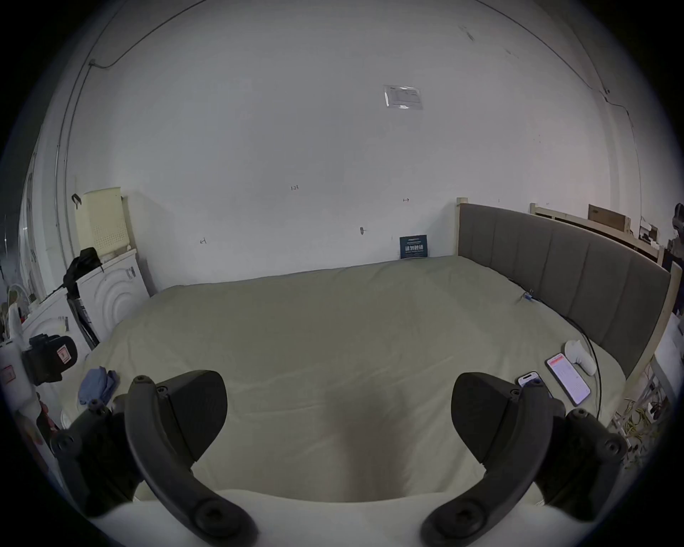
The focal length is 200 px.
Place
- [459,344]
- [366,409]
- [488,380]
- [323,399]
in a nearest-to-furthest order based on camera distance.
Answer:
[488,380] → [366,409] → [323,399] → [459,344]

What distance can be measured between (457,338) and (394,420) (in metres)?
0.285

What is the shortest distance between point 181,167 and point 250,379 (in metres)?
1.268

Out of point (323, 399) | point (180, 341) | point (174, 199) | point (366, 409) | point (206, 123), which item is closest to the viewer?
point (366, 409)

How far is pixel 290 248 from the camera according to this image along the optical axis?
1117mm

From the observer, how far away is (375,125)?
90.1 cm

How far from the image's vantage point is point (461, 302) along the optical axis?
60.9cm

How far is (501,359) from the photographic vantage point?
362 millimetres

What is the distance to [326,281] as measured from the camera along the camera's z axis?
3.111ft

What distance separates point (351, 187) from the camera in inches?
40.26

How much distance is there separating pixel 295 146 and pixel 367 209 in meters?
0.528

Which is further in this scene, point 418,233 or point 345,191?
point 418,233

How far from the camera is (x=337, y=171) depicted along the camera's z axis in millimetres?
987

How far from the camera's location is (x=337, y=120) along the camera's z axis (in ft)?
2.885

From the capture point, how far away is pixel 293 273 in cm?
111.0

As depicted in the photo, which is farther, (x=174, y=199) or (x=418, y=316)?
(x=174, y=199)

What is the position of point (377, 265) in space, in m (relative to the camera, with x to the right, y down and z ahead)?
(0.187, -0.044, 1.072)

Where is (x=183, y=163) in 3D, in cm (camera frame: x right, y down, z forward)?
(-96.5, -67.5, 85.9)

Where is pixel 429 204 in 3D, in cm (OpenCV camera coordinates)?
(51.2, -40.7, 108.0)

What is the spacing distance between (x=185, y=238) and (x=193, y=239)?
6.5cm

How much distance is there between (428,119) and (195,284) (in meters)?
1.806

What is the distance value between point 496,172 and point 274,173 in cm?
143.3

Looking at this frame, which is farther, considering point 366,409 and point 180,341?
point 180,341
